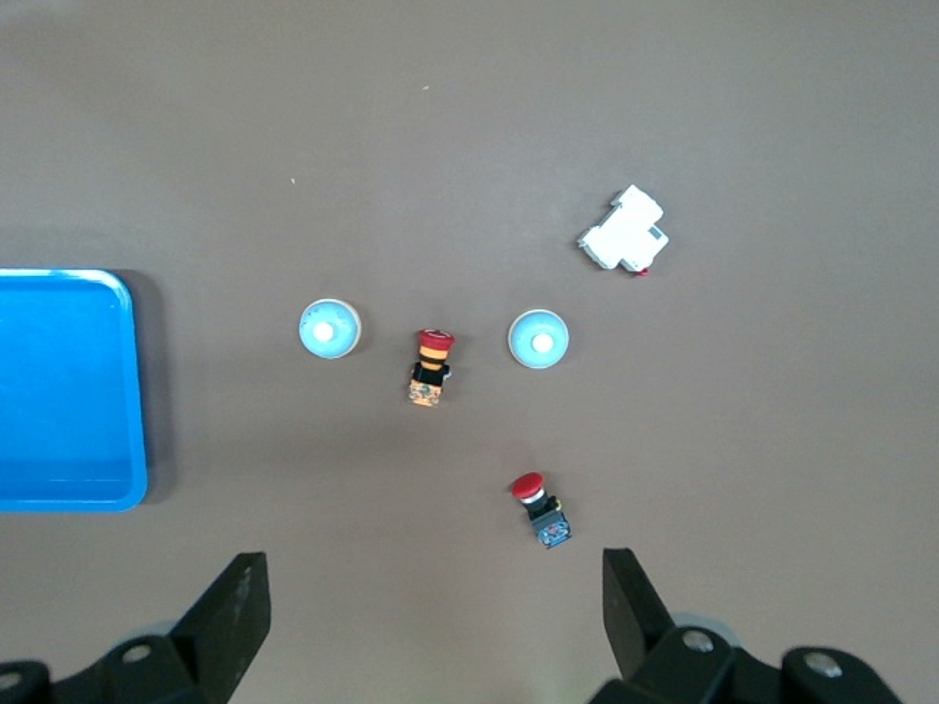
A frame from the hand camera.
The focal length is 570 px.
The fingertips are 46 centimetres off the table.
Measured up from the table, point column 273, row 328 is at 0 centimetres.
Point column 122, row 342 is 3 centimetres above the table.
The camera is 61 centimetres above the table.
